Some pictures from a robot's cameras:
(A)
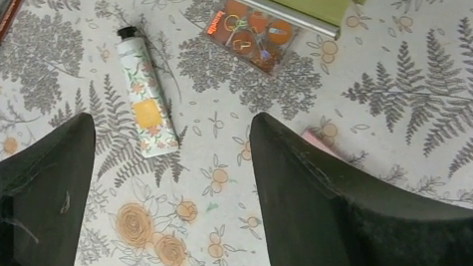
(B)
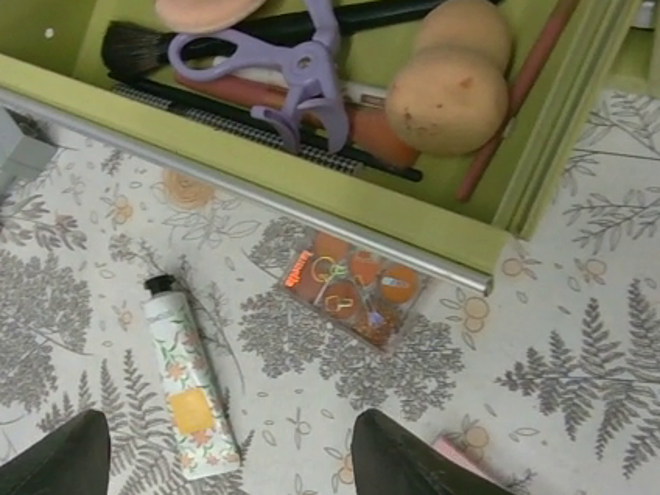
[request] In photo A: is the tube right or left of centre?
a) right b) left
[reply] b) left
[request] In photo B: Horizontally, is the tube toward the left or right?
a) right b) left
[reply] b) left
